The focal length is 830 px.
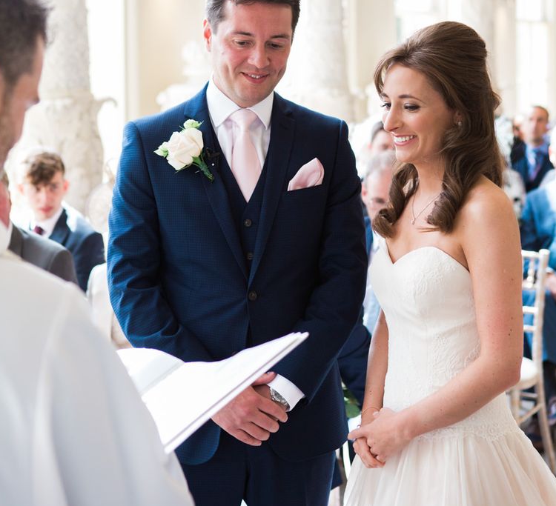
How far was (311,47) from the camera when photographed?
8758mm

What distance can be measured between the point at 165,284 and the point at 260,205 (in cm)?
30

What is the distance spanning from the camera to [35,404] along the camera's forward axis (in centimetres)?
81

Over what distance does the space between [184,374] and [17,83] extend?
61 cm

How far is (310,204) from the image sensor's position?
1983mm

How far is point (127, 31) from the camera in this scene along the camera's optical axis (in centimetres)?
924

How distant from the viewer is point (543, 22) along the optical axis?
1734cm

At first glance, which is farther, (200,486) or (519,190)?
(519,190)

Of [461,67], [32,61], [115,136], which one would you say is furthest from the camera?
[115,136]

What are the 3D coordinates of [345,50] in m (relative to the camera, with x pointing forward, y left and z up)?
(9.04, -0.73, 2.21)

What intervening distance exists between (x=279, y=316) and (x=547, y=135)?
24.7ft

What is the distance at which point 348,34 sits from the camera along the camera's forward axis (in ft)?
40.8

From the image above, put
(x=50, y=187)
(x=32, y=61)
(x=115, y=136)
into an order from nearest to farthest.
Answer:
(x=32, y=61) → (x=50, y=187) → (x=115, y=136)

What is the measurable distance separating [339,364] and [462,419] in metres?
1.22

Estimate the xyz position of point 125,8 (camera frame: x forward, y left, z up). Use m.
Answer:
(9.19, 1.69, 2.72)

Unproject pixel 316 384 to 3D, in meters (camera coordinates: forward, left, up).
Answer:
(1.93, -0.09, -0.31)

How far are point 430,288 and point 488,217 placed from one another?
0.21 meters

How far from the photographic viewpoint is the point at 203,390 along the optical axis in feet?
4.00

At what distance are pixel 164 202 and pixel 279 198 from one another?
271 millimetres

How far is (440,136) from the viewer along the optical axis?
6.22 ft

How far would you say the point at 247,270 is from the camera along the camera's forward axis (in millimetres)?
1940

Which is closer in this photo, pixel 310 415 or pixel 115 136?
pixel 310 415

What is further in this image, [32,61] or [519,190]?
[519,190]
